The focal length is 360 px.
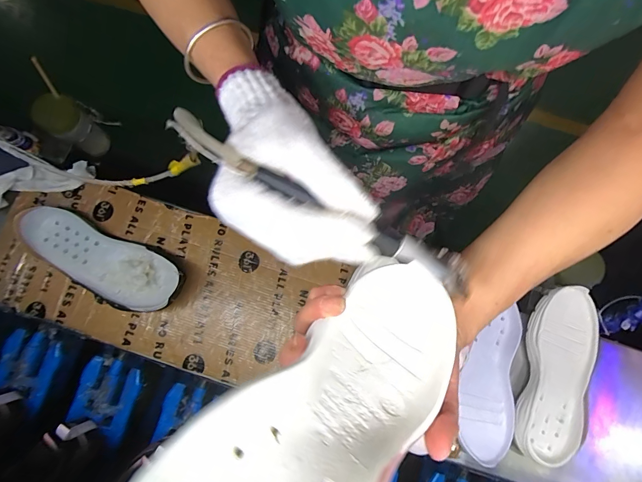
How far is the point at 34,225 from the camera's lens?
0.524 metres

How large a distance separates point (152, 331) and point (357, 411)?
440mm

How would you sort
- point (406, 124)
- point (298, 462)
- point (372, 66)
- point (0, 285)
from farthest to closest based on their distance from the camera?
1. point (0, 285)
2. point (406, 124)
3. point (372, 66)
4. point (298, 462)

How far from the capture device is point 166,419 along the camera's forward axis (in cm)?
54.3

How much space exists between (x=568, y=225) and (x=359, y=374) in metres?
0.185

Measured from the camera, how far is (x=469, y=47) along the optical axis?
19.7 centimetres

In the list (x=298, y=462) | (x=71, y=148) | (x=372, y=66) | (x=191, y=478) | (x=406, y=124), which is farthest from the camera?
(x=71, y=148)

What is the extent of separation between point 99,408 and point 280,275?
1.117 ft

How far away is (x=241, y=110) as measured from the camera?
9.49 inches

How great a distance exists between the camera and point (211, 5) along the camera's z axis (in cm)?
30.0

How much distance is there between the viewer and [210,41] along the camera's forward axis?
26.9 cm

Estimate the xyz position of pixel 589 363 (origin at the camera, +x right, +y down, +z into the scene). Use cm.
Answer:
(38.0, 17.3, 50.1)

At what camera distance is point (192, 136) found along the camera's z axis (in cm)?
22.6

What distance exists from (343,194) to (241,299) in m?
0.384

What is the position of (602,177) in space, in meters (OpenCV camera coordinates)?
(0.200, -0.046, 0.252)

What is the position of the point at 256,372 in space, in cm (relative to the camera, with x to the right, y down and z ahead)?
(-9.6, 19.5, 53.1)

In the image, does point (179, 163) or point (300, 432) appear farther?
point (179, 163)

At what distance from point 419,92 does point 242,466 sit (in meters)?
0.299

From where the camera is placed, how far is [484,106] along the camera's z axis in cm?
32.2

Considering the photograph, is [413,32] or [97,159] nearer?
[413,32]

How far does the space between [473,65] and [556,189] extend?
12.1 cm

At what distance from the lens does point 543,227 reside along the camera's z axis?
0.263m
